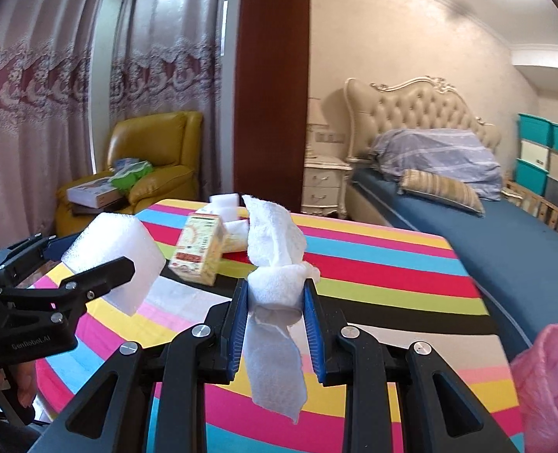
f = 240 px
Of the point at (219, 186) and the point at (287, 163), the one sitting further away is the point at (219, 186).
The z-distance from the camera to the point at (321, 405) is 17.6 cm.
The z-distance from the camera to the point at (189, 245) is 32.1 cm.
Along the camera's viewing axis, the point at (223, 193) is 177.5 cm out.
From the camera's viewpoint, the closer of the point at (319, 222) and the point at (426, 156) is the point at (319, 222).
Taking depth into account, the point at (426, 156) and the point at (287, 163) are 118.7 cm apart.
